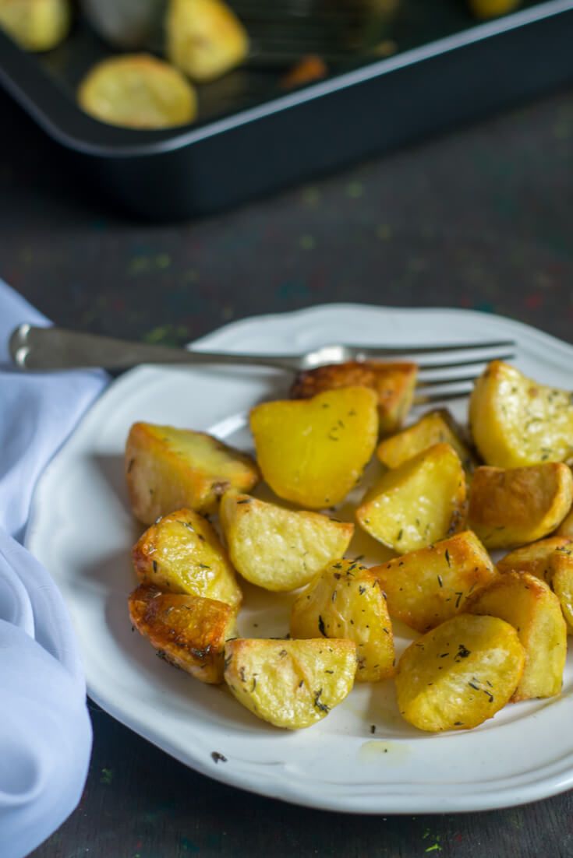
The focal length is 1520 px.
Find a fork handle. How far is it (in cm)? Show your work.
Location: (117, 353)
Edge pixels: (8, 345), (297, 363)
Size in the image = sqrt((297 - 8)**2 + (363 - 345)**2) = 290 px
Real size ~ 10.9 cm
Distance from the camera = focal length * real size / size in the image = 1520 * 10.9 / 290 = 57.1 cm
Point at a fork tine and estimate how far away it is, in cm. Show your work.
Location: (434, 348)
Edge pixels: (351, 348), (514, 345)
Size in the image = sqrt((514 - 351)**2 + (348 - 345)**2) = 163 px
Real size ~ 6.3 cm
Distance from the camera = focal length * real size / size in the image = 1520 * 6.3 / 163 = 58.7 cm
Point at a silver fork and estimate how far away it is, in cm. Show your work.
Location: (133, 355)
Edge pixels: (9, 348), (514, 355)
Size in the image = sqrt((514 - 9)**2 + (355 - 348)**2) = 505 px
Real size ~ 19.2 cm
Distance from the camera = focal length * real size / size in the image = 1520 * 19.2 / 505 = 57.8 cm
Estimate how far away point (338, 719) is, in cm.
46.7
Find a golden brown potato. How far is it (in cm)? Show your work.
Location: (180, 471)
Edge pixels: (125, 469), (258, 472)
Size in the image = sqrt((258 - 125)**2 + (472 - 469)**2) = 133 px
Real size ~ 4.5 cm
Distance from the camera = focal length * real size / size in the image = 1520 * 4.5 / 133 = 51.4 cm
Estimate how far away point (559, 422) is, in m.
0.538
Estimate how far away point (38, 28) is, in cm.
74.5
